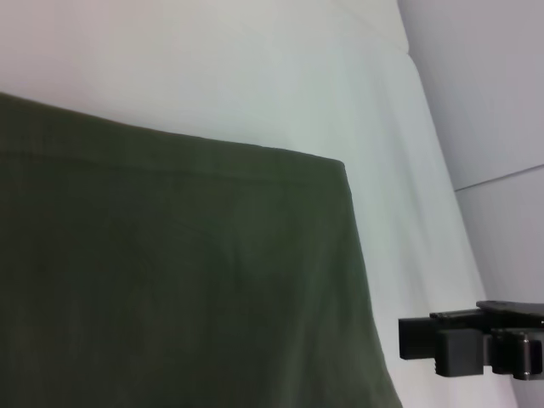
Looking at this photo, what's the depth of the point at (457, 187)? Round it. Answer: 72 cm
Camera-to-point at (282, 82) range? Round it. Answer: 38 cm
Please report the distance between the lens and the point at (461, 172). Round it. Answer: 72 cm
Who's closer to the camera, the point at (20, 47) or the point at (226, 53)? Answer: The point at (20, 47)
